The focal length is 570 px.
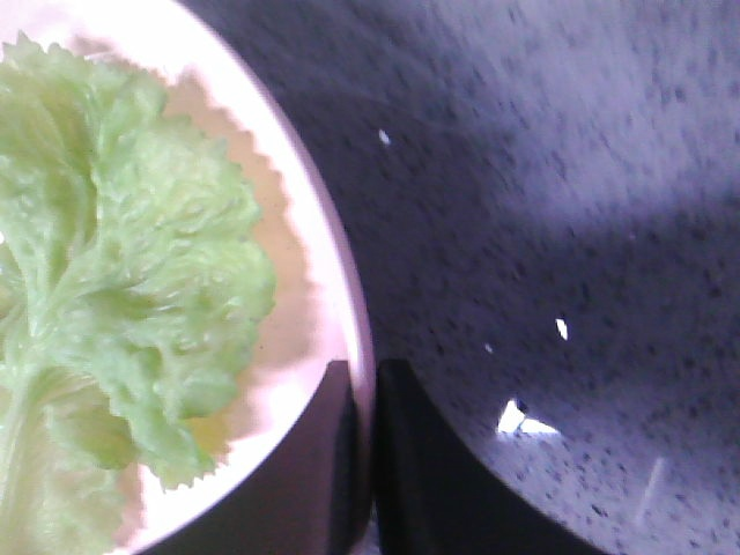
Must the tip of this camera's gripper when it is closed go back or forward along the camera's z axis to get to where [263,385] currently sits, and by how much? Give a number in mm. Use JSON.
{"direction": "forward", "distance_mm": 27}

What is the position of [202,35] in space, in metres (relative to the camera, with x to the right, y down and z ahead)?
(-0.036, -0.048, 0.123)

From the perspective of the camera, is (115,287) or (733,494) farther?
(115,287)

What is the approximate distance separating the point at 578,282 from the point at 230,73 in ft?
0.314

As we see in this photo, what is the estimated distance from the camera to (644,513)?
13.8 centimetres

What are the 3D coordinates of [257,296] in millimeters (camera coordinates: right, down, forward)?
(-25, 8, 125)

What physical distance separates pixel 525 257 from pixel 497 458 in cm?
5.4

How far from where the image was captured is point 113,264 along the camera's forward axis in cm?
15.0

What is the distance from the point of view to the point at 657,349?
0.135 m

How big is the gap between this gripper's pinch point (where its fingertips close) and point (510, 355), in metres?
0.047

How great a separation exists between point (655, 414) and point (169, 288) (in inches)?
4.79

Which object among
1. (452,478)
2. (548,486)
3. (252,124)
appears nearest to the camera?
(452,478)

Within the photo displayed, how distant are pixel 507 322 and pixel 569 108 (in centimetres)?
5.6

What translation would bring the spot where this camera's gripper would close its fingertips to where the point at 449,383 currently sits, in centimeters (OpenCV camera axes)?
(2.2, 0.5, 3.8)

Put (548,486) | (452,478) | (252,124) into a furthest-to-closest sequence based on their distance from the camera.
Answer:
1. (548,486)
2. (252,124)
3. (452,478)

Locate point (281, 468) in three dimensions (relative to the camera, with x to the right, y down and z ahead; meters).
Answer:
(-0.012, 0.028, 0.076)

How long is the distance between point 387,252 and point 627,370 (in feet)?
0.226

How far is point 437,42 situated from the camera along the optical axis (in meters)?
0.156

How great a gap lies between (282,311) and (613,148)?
8.9 cm

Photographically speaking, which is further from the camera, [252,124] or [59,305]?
[59,305]

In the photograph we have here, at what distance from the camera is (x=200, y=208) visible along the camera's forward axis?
12.5cm

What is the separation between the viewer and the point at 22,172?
15.3cm

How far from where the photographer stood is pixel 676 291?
0.132 metres

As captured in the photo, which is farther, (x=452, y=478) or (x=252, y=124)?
(x=252, y=124)

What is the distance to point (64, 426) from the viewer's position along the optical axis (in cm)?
15.6

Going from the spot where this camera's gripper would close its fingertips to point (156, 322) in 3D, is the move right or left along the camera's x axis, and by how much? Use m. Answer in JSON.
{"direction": "left", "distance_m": 0.055}

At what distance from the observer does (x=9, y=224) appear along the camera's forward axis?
0.154 m
